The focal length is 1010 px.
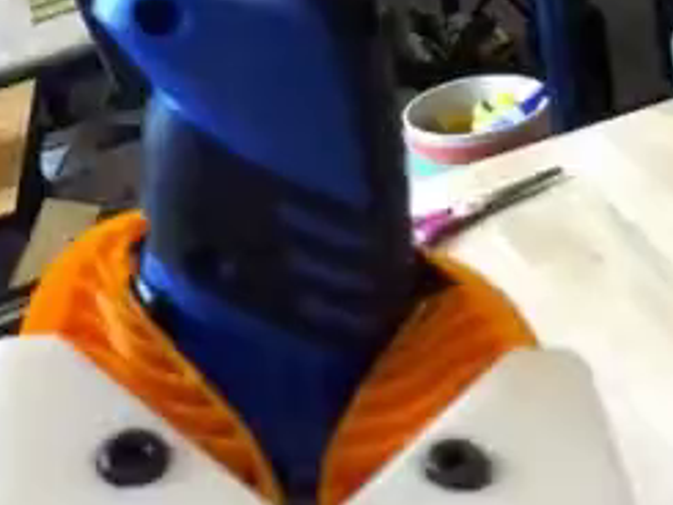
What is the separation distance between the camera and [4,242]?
128.1 cm

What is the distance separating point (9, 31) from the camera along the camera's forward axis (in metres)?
1.99

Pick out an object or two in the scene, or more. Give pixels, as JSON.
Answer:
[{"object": "barrel", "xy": [259, 160]}]

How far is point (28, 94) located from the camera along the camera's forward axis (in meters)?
1.66

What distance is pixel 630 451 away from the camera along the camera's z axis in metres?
0.56

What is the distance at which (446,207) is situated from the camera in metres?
0.77

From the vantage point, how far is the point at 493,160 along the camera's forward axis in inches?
32.10
